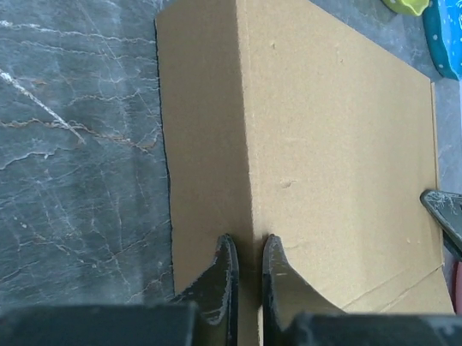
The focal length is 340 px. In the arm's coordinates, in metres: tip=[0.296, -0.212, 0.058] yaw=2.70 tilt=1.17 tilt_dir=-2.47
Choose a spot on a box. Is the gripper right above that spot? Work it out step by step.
Box: pixel (299, 129)
Where the gripper would land: (187, 243)
Error right in the image ≈ 0.021 m
Error up in the image ≈ 0.055 m
Image right, in the arm's axes = (cos(yaw), sin(yaw)) = (cos(2.70), sin(2.70)) = (-0.904, 0.427)
Image up, in the arm's axes = (-sin(yaw), cos(yaw)) = (-0.427, -0.904)
Move = error right × image right + error up × image up = 0.021 × (-0.904, 0.427) + 0.055 × (-0.427, -0.904) = (-0.042, -0.041) m
New position = tip + move = (0.296, -0.212) + (-0.042, -0.041) = (0.254, -0.253) m
Length of the move = √((-0.042)² + (-0.041)²) = 0.059 m
Lined up (within 0.02 m)? 0.059 ≥ 0.02, so no
